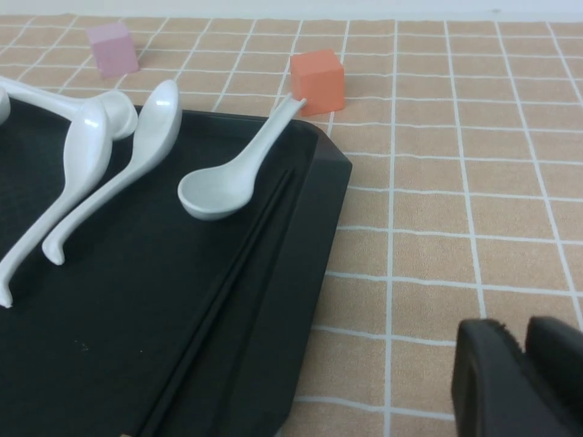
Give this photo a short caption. Dark tray of utensils on a checked surface
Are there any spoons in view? Yes, there are spoons in the tray.
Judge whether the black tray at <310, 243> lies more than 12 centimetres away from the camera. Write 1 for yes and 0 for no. 1
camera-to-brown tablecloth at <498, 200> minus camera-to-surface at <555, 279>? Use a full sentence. From the camera, the brown tablecloth at <498, 200> is more distant than the surface at <555, 279> by 4.9 centimetres.
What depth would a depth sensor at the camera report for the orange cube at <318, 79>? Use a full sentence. Measured from the camera, the orange cube at <318, 79> is 41.9 centimetres away.
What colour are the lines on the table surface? The lines are white.
